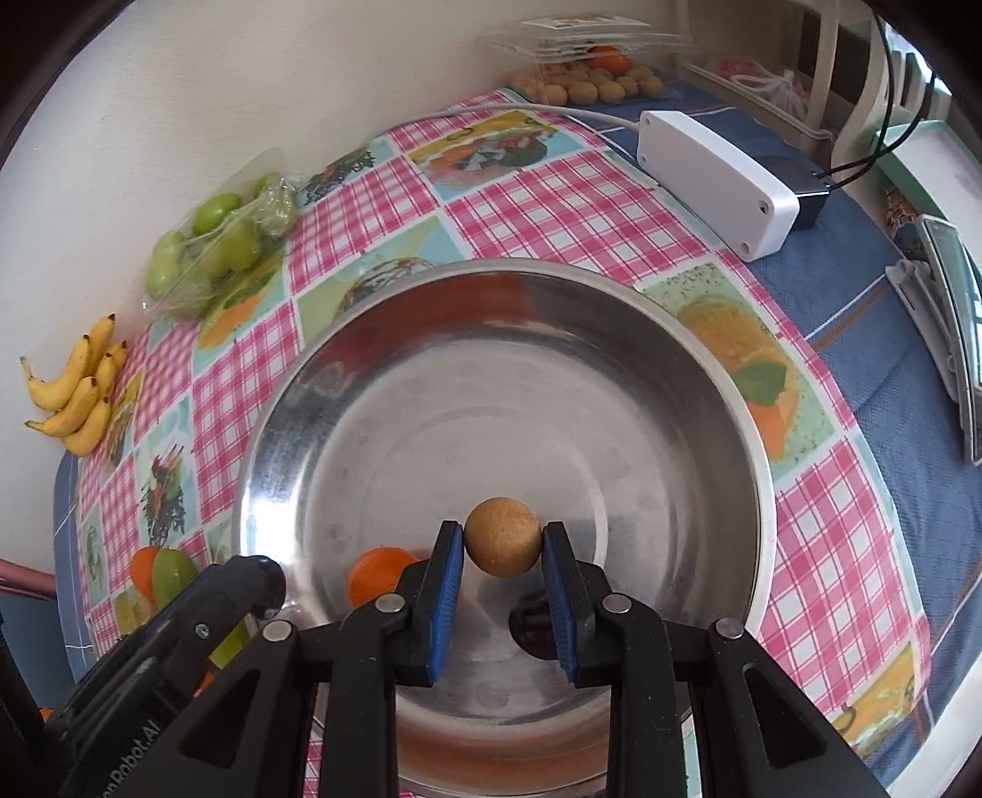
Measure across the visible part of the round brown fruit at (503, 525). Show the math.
Actual size ~ 2.7 cm
Edge pixels: (503, 496), (503, 578)
Apparent size = 578 - 496 = 82 px
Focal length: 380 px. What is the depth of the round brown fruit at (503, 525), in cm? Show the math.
Distance = focal length * actual size / apparent size = 380 * 2.7 / 82 = 12.5 cm
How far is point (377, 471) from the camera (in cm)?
17.6
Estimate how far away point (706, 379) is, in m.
0.123
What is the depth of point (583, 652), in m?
0.066
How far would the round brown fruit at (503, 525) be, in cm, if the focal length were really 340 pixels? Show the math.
Distance = focal length * actual size / apparent size = 340 * 2.7 / 82 = 11.2 cm
